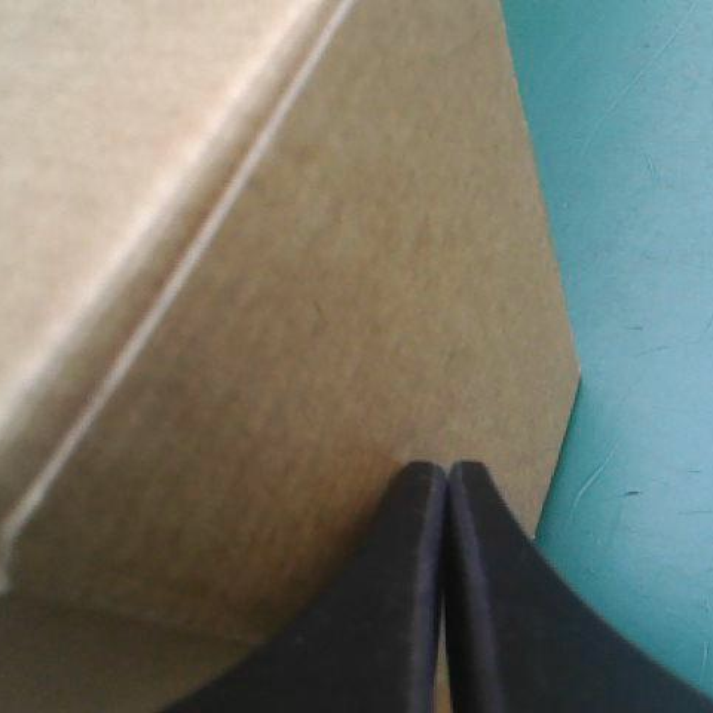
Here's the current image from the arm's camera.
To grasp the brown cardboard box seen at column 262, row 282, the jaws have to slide left.
